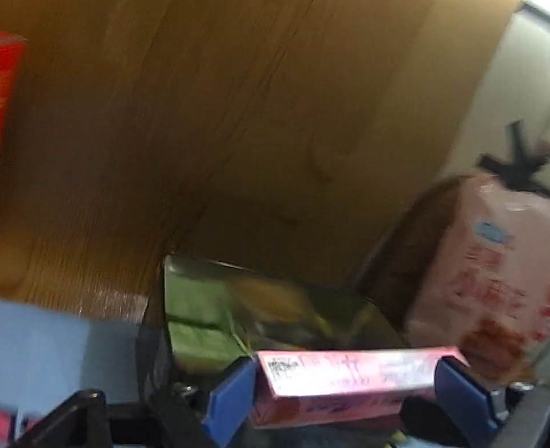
### Is the gap between the camera and the spot at (151, 188) smaller than 8 in? (yes/no)
no

### If you measured from the camera, would the spot at (37, 259) or the spot at (499, 93) be closer? Tell me briefly.
It looks like the spot at (37, 259) is nearer.

### Compare the spot at (360, 401) with the spot at (495, 39): which one is closer to the camera? Tell me briefly.
The closer one is the spot at (360, 401).

### how far is the spot at (151, 188) from the spot at (360, 401) in real life
Tell me briefly.
approx 9.5 in

### What's the straight distance from the spot at (300, 210) over to the spot at (499, 93)? Tell me briefly.
The distance is about 9.2 in.

### Give the depth of the spot at (300, 210) relative to the camera. Tell me briefly.
Its depth is about 14.4 in.

### How much distance separates the camera from the spot at (412, 28)? Tell me briefly.
11.8 in or so.

### what's the real distance the spot at (495, 39) to the spot at (37, 259)
Tell me briefly.
17.1 in

